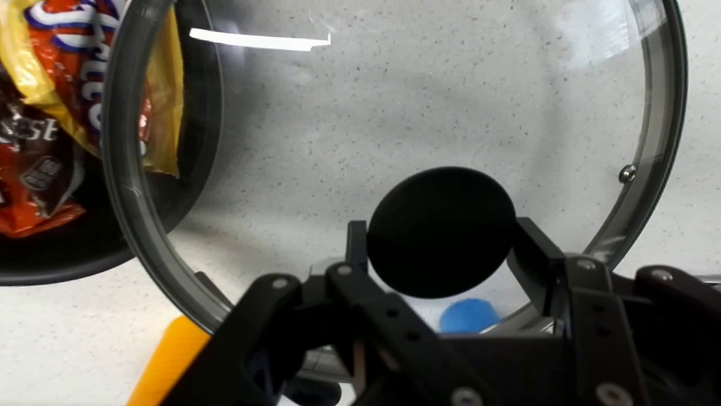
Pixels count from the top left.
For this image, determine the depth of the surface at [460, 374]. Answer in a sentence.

From the lens, the surface at [460, 374] is about 3.0 in away.

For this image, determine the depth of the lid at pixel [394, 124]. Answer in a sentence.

From the lens, the lid at pixel [394, 124] is about 11.9 in away.

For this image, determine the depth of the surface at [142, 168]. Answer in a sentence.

From the lens, the surface at [142, 168] is about 7.7 in away.

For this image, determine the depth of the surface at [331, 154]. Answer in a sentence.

From the lens, the surface at [331, 154] is about 12.1 in away.

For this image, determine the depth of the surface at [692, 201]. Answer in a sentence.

From the lens, the surface at [692, 201] is about 14.5 in away.

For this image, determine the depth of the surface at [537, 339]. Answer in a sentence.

From the lens, the surface at [537, 339] is about 3.8 in away.

